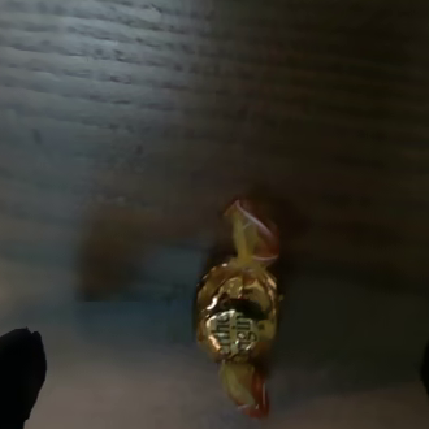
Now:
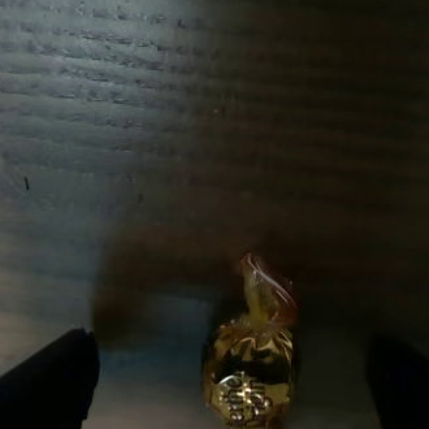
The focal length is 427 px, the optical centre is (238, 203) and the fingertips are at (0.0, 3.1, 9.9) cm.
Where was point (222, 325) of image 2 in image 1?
[213, 268]
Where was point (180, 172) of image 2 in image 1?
[176, 125]
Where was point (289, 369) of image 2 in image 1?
[272, 308]
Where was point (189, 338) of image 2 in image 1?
[179, 284]
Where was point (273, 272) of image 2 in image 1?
[260, 216]
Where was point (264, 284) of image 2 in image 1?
[251, 226]
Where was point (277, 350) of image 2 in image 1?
[262, 289]
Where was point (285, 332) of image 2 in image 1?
[269, 274]
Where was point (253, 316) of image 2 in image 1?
[241, 257]
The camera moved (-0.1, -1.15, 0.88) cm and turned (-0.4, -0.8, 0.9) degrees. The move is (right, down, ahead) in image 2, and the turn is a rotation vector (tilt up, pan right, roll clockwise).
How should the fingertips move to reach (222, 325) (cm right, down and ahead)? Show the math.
Same point in image 1: (213, 268)
Lens distortion: small
Without the rotation = (213, 268) rotated by (0.4, 0.8, -0.9) degrees = (220, 265)
Disparity in y = 265 − 325 = -60 px
Pixels from centre = 265 − 203 = 62 px
Depth = (focal length × move down − pixels from centre × move ahead) / disparity = (427 × (-1.15) − 62 × 0.88) / (-60) = (-491.05 − 54.56) / (-60) = -545.61 / (-60) = 9.1 cm
Right of the camera = (x − centre x) × depth / focal length = (222 − 238) × 9.1 / 427 = -0.3 cm
Down from the camera = (y − centre y) × depth / focal length = (325 − 203) × 9.1 / 427 = 2.6 cm
From the fingertips = (right, down, depth) − fingertips = (-0.3, 2.6, 9.1) − (0.0, 3.1, 9.9) = (-0.3, -0.5, -0.8) cm
Between the fingers? yes
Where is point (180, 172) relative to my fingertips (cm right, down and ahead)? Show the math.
Same point in image 1: (176, 125)
Lens distortion: small
Without the rotation = (176, 125) rotated by (0.4, 0.8, -0.9) degrees = (181, 123)
Disparity in y = 123 − 172 = -49 px
Pixels from centre = 123 − 203 = -80 px
Depth = (focal length × move down − pixels from centre × move ahead) / disparity = (427 × (-1.15) − (-80) × 0.88) / (-49) = (-491.05 − (-70.4)) / (-49) = -420.65 / (-49) = 8.6 cm
Right of the camera = (x − centre x) × depth / focal length = (180 − 238) × 8.6 / 427 = -1.2 cm
Down from the camera = (y − centre y) × depth / focal length = (172 − 203) × 8.6 / 427 = -0.6 cm
From the fingertips = (right, down, depth) − fingertips = (-1.2, -0.6, 8.6) − (0.0, 3.1, 9.9) = (-1.2, -3.7, -1.3) cm
Between the fingers? no
